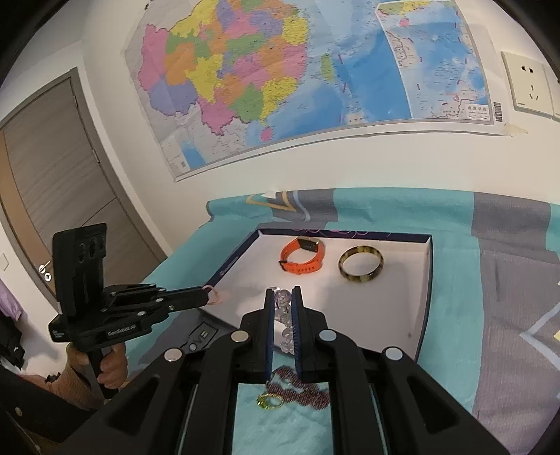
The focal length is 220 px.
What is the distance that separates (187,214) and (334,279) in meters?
0.782

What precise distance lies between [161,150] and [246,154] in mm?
449

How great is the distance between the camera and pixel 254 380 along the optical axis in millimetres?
65

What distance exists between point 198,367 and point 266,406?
0.510ft

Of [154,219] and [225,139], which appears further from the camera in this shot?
[154,219]

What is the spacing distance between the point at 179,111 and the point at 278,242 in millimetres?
483

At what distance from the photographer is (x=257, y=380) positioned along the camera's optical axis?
6.5 centimetres

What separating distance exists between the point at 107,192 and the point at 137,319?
141.6cm

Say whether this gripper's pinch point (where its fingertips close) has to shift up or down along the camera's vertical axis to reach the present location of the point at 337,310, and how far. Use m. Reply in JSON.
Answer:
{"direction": "down", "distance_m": 0.043}

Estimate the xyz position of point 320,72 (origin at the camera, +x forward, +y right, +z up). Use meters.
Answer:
(0.254, 0.062, 0.266)

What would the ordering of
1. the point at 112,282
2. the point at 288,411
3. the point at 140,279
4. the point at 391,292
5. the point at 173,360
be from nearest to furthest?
the point at 173,360, the point at 288,411, the point at 391,292, the point at 112,282, the point at 140,279

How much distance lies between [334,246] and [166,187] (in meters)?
0.815

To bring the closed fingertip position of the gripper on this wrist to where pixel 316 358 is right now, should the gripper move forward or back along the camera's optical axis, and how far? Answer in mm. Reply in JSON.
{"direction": "back", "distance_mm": 58}

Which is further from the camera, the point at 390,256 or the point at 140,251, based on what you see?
the point at 140,251

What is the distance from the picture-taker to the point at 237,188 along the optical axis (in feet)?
1.837

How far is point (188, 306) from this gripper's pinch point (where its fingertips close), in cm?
11.1

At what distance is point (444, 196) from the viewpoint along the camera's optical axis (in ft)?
0.838

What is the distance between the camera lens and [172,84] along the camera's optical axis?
0.417m

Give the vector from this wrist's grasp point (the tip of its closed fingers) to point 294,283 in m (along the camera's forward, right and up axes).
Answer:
(0.165, 0.017, -0.020)

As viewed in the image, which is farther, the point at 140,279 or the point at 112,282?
the point at 140,279

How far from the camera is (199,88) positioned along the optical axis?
0.390 metres

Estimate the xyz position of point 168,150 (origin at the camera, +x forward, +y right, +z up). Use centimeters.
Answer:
(63.4, -39.9, 32.6)

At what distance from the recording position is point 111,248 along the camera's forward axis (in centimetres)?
109.6

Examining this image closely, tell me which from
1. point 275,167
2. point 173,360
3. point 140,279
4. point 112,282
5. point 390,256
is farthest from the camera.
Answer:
point 140,279

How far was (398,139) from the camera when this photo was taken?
0.263 metres

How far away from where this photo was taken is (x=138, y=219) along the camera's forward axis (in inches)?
48.51

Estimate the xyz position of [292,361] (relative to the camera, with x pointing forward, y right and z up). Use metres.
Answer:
(0.203, 0.011, -0.127)
